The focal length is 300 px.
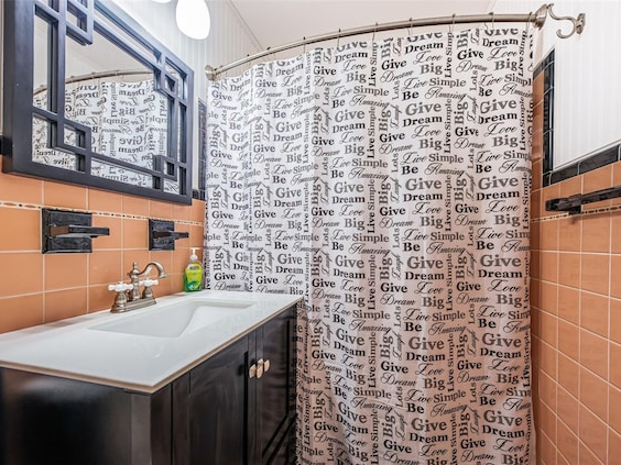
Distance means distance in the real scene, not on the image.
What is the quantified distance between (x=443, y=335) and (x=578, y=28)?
3.84 ft

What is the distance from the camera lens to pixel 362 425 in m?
1.26

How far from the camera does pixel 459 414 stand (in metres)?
1.21

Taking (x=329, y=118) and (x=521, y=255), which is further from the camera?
(x=329, y=118)

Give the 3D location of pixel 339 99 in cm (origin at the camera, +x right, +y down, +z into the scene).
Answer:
(13, -59, 132)

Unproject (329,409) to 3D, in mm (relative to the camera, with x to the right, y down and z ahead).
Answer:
(90, 805, 1350)

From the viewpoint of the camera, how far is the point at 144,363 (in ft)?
2.04

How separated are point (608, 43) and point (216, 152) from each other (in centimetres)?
154

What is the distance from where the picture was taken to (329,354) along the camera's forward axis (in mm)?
1344

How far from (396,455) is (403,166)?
121 centimetres

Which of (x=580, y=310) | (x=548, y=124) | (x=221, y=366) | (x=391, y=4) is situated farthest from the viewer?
(x=391, y=4)

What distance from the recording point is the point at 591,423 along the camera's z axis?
88 cm

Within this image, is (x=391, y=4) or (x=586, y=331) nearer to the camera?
(x=586, y=331)

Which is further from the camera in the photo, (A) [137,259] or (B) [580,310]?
(A) [137,259]

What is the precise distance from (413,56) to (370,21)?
91 cm

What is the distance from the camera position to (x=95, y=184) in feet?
3.30

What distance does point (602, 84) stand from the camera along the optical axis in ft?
2.79

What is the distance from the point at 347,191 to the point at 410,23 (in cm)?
73

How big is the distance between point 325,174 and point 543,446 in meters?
1.42

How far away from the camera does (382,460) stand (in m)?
1.25

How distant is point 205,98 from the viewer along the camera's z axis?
5.34 feet

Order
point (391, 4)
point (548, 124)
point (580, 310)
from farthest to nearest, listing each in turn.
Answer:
point (391, 4) → point (548, 124) → point (580, 310)

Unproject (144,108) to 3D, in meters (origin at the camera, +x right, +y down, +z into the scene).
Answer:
(-0.68, -0.52, 1.25)
